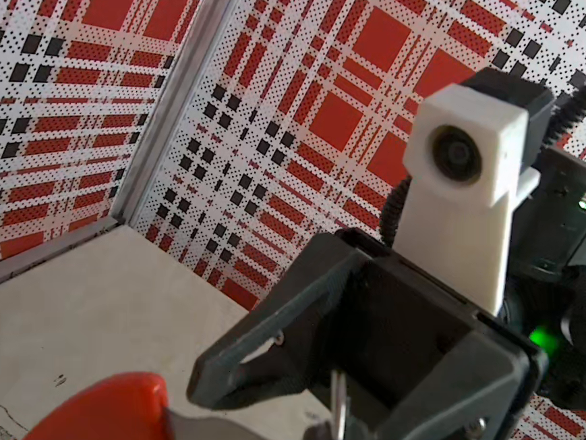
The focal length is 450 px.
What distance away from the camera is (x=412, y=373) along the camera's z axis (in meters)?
0.182

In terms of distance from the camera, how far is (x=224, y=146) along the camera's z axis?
0.806 meters

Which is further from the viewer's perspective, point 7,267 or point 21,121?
point 7,267

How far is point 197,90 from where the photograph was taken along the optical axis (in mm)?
792

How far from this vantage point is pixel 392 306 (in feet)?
0.604

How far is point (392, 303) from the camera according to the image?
18.3 centimetres

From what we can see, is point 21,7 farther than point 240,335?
Yes

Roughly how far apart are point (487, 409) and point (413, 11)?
2.111 ft

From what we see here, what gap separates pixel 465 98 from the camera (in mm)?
148

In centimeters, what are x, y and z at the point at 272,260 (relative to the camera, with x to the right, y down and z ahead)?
(-3.2, 6.6, 83.7)

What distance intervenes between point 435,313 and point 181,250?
755 mm

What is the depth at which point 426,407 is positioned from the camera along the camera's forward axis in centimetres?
13.9

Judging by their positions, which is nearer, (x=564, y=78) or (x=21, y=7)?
(x=21, y=7)

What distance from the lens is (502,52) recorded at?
0.648m

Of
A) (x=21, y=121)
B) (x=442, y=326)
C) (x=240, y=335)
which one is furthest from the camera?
(x=21, y=121)

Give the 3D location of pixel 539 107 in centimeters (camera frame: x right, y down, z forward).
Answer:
(8.5, -3.6, 14.8)

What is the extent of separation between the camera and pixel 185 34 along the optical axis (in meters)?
0.734

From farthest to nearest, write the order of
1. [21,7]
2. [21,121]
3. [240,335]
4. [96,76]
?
1. [96,76]
2. [21,121]
3. [21,7]
4. [240,335]

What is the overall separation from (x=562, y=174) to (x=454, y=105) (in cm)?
10.7

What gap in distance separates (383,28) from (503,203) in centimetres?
60.2

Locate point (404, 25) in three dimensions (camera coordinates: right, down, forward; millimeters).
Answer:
(175, -281, 676)

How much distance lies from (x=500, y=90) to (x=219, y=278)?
76.6 centimetres

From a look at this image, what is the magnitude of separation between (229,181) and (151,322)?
263 mm
